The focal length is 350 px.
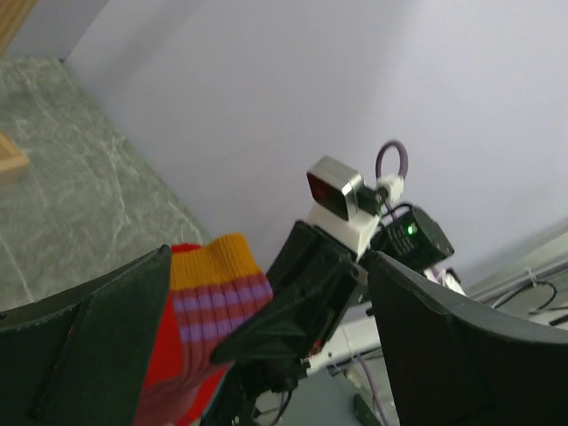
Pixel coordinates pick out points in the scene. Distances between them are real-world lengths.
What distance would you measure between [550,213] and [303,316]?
737 mm

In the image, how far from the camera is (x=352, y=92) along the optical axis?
28.08 inches

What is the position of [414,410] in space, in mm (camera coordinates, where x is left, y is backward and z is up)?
(-37, -96, -55)

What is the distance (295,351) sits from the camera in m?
0.288

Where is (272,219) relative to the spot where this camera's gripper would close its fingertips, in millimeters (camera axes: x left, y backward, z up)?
(18, -700, 7)

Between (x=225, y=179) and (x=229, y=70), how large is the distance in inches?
9.56

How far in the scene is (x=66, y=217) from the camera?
1.838 ft

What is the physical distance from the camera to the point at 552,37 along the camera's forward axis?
62.7 centimetres

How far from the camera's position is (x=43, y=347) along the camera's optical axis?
0.233 ft

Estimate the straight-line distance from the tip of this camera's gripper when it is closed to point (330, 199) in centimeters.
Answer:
13.9

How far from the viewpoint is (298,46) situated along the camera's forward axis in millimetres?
698

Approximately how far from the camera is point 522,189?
734 millimetres

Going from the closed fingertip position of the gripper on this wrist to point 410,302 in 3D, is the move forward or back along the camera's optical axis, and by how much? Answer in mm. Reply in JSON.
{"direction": "back", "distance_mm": 50}

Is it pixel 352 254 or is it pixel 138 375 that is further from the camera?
pixel 352 254

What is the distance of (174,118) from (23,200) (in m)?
0.369

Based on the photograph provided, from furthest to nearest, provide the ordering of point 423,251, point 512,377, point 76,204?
point 76,204 > point 423,251 > point 512,377

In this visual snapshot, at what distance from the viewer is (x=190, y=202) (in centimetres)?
86.6

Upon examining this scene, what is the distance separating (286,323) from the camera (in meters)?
0.275

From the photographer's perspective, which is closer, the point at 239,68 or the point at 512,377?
the point at 512,377

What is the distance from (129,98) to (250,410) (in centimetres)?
71.2

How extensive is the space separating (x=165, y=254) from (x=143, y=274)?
2.3 centimetres

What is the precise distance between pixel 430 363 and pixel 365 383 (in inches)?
41.79

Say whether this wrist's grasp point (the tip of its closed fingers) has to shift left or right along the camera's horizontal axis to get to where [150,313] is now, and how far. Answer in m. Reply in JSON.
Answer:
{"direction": "left", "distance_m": 0.042}

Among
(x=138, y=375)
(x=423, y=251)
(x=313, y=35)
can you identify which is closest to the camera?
(x=138, y=375)

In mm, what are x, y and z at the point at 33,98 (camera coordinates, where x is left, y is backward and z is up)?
(467, -642, 218)

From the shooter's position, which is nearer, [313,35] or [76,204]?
[76,204]

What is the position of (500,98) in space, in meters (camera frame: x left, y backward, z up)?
(-0.427, -0.676, 0.231)
